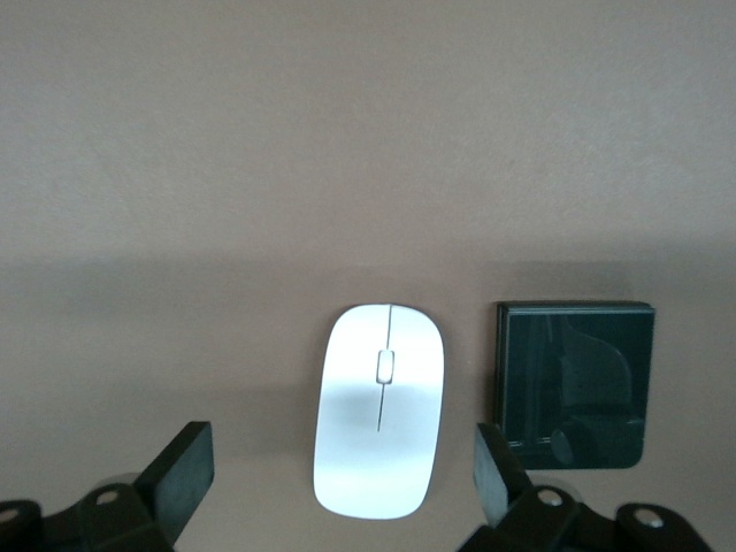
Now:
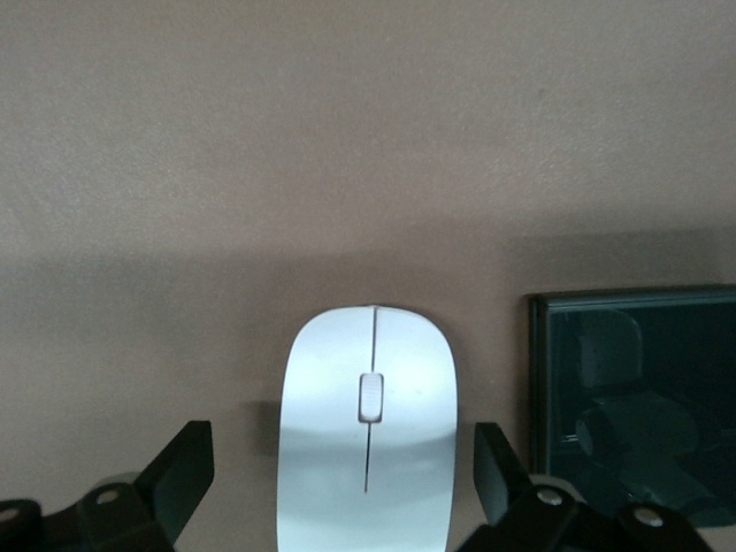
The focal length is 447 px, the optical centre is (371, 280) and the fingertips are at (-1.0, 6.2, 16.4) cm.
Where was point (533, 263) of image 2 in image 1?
[501, 280]
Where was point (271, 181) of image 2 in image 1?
[322, 213]
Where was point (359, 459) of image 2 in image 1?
[375, 407]
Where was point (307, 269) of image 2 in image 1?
[343, 276]
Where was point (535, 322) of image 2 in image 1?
[500, 321]
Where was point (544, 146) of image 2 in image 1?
[513, 199]
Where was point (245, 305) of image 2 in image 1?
[297, 299]
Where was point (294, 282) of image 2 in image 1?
[333, 285]
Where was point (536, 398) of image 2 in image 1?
[499, 376]
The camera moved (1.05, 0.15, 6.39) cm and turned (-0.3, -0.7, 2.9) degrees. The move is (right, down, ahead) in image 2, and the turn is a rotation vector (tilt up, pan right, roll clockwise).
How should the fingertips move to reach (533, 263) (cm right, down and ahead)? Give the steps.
Match in image 1: (501, 280)
Lens distortion: small
Without the rotation = (501, 280) rotated by (0.3, 0.7, -2.9) degrees = (507, 271)
Disparity in x = 507 - 533 = -26 px
Pixels from centre = 507 - 371 = 136 px
Depth = (focal length · move right - pixels from centre · move ahead) / disparity = (447 · 1.05 - 136 · 6.39) / (-26) = (469.35 - 869.04) / (-26) = -399.69 / (-26) = 15.4 cm
Right of the camera = (x - centre x) · depth / focal length = (533 - 371) · 15.4 / 447 = 5.6 cm
Down from the camera = (y - centre y) · depth / focal length = (263 - 280) · 15.4 / 447 = -0.6 cm
From the fingertips = (right, down, depth) - fingertips = (5.6, -0.6, 15.4) - (-1.0, 6.2, 16.4) = (6.6, -6.8, -1.0) cm
If I closed now, would that point be between the fingertips? no
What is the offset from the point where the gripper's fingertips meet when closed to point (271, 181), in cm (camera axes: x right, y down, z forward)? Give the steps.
Match in image 1: (322, 213)
Lens distortion: small
Without the rotation = (322, 213) rotated by (0.3, 0.7, -2.9) degrees = (324, 213)
Disparity in x = 324 - 271 = 53 px
Pixels from centre = 324 - 371 = -47 px
Depth = (focal length · move right - pixels from centre · move ahead) / disparity = (447 · 1.05 - (-47) · 6.39) / 53 = (469.35 - (-300.33)) / 53 = 769.68 / 53 = 14.5 cm
Right of the camera = (x - centre x) · depth / focal length = (271 - 371) · 14.5 / 447 = -3.2 cm
Down from the camera = (y - centre y) · depth / focal length = (181 - 280) · 14.5 / 447 = -3.2 cm
From the fingertips = (right, down, depth) - fingertips = (-3.2, -3.2, 14.5) - (-1.0, 6.2, 16.4) = (-2.2, -9.4, -1.9) cm
If I closed now, would that point be between the fingertips? no
